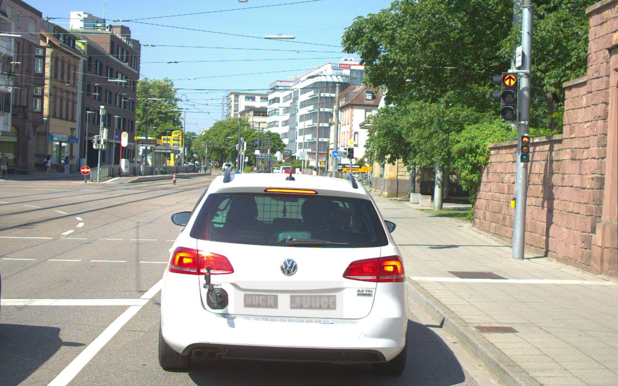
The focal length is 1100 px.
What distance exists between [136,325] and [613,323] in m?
4.40

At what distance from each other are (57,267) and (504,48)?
1901 cm

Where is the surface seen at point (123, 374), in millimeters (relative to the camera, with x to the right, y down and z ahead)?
(-1310, 1316, 7857)

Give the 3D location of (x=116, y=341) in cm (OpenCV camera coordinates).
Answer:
(-159, 127, 923)

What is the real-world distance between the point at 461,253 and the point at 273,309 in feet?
44.4

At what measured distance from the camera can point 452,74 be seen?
3346cm

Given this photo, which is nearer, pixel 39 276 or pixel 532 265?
pixel 39 276

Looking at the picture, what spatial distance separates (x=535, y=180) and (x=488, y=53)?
14.2 m

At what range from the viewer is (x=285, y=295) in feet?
23.4

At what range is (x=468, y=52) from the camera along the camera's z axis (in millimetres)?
30685

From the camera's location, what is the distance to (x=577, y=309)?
11.5 metres

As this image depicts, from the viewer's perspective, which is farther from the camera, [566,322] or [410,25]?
[410,25]

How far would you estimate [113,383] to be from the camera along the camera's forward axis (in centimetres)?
759

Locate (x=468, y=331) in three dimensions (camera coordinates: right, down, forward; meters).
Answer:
(1.43, 1.26, 9.76)

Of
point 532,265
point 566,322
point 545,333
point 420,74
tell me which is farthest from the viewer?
point 420,74

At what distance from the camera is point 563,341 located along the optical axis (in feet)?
30.0

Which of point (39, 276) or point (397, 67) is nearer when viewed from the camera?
point (39, 276)

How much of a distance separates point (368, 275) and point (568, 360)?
2043mm

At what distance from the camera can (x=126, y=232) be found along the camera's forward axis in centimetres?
2278

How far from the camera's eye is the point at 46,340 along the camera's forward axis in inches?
367

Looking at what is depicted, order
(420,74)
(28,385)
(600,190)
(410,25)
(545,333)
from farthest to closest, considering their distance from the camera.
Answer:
1. (420,74)
2. (410,25)
3. (600,190)
4. (545,333)
5. (28,385)

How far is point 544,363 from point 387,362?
149 cm

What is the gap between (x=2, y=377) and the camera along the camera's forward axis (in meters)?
7.71
